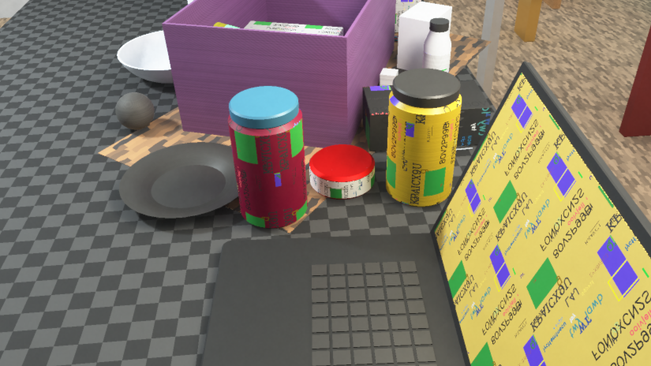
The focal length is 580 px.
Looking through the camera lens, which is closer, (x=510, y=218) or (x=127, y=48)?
(x=510, y=218)

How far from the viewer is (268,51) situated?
778 mm

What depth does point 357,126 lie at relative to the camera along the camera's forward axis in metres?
0.88

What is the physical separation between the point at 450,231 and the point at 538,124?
165 millimetres

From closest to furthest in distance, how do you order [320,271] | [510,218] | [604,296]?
1. [604,296]
2. [510,218]
3. [320,271]

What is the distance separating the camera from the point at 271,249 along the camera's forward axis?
0.65m

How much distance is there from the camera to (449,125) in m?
0.66

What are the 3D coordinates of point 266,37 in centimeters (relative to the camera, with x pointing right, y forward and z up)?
(-7.8, 76.7, 19.1)

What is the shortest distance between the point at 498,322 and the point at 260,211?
0.30m

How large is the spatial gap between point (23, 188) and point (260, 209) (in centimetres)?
34.9

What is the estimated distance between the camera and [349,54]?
0.77 m

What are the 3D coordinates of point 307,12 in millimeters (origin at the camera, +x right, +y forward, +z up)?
(-35, 1133, 332)

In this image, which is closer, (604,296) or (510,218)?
(604,296)

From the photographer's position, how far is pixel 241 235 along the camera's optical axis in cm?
69.3

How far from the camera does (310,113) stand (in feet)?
2.68

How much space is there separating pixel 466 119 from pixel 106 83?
63.8 centimetres

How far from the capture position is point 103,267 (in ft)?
2.15
